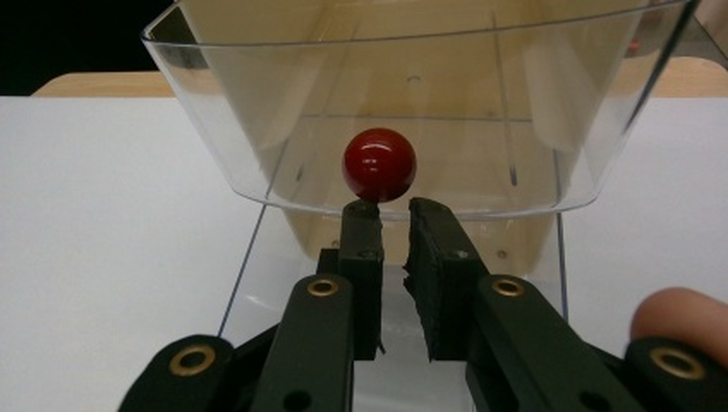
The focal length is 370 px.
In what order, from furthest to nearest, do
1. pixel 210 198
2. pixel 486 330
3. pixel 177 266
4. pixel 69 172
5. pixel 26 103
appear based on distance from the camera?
pixel 26 103, pixel 69 172, pixel 210 198, pixel 177 266, pixel 486 330

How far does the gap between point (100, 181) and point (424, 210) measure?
0.345 m

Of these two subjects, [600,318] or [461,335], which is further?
[600,318]

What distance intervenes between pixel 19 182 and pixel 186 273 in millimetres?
239

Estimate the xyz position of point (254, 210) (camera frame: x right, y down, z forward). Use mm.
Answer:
(-81, 4, 279)

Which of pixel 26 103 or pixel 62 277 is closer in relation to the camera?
pixel 62 277

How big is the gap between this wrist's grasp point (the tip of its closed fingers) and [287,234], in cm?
15.9

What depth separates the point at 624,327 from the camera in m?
0.185

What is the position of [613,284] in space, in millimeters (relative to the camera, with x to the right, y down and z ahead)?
(135, 42, 200)

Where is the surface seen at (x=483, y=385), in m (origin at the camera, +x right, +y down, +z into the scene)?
(0.023, 0.035, 0.071)

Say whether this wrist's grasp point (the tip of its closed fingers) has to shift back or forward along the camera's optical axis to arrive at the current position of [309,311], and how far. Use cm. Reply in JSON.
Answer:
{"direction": "back", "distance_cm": 4.9}

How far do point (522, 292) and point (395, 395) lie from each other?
136mm

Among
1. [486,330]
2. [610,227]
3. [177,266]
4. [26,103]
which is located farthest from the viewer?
[26,103]

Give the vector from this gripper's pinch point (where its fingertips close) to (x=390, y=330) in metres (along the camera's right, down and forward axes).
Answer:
(0.006, 0.062, 0.092)

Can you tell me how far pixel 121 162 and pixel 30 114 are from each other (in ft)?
0.658

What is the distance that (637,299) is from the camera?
0.193 metres

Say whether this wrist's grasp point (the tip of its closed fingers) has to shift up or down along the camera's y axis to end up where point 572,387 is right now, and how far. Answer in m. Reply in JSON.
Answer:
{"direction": "down", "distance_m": 0.018}

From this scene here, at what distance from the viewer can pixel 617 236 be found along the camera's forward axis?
21.8 centimetres

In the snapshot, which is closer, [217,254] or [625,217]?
[625,217]

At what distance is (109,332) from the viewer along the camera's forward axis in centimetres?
23.2

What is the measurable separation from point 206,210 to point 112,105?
24.1 cm

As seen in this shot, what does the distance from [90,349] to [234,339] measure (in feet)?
0.306

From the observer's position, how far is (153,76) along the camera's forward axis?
0.487m

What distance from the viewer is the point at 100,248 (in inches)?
11.03

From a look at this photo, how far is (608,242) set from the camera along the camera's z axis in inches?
8.51

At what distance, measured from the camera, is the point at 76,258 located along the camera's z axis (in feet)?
0.910

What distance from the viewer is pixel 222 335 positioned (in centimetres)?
21.8
